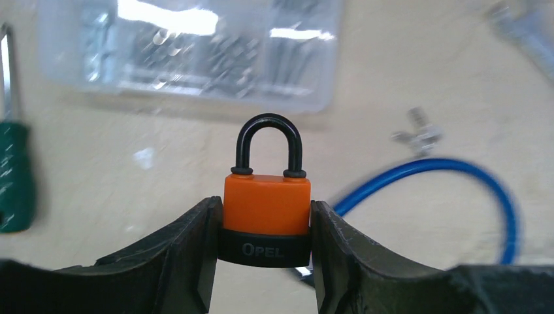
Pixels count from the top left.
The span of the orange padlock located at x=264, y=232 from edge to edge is 0.039 m.
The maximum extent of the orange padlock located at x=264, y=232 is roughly 0.069 m.
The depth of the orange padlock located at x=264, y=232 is 0.127 m.
